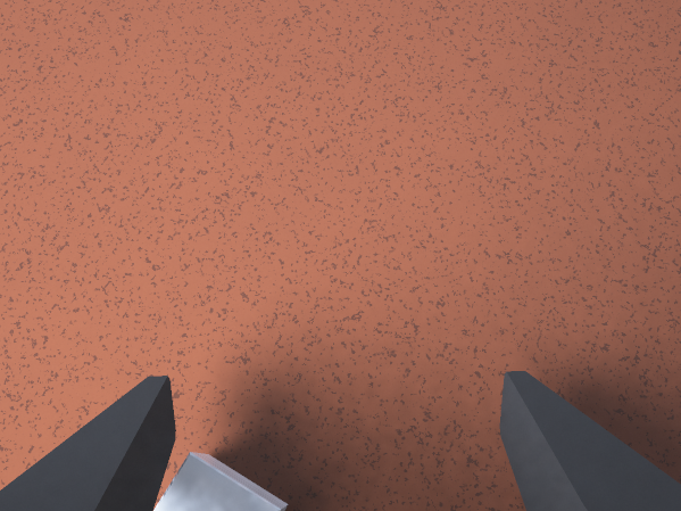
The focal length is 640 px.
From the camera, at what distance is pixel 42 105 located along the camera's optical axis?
0.176 meters

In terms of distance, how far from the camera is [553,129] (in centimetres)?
17.5

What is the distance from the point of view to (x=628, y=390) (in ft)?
0.502

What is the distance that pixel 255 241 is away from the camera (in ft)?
0.538

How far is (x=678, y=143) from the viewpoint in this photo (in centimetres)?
17.4

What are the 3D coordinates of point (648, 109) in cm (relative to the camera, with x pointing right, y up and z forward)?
(8.6, 4.0, 17.8)

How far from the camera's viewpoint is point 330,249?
16.4cm

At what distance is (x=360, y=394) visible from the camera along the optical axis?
0.152 m

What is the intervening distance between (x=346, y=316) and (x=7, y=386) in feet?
0.270

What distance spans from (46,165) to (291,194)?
6.7 cm

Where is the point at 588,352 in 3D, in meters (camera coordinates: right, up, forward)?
(0.060, -0.023, 0.156)

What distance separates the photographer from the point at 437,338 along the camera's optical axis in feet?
0.514

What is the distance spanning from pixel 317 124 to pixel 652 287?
9.6cm

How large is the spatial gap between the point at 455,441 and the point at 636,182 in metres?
0.084

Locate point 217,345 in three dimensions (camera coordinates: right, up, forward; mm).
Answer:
(-30, -22, 155)

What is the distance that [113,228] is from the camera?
16.5cm

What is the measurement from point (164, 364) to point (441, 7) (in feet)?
0.419
